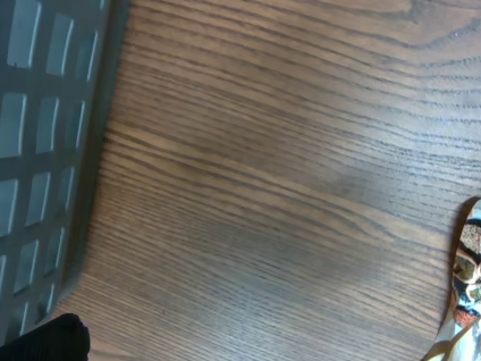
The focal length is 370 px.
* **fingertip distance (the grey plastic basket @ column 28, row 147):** 14.0 centimetres.
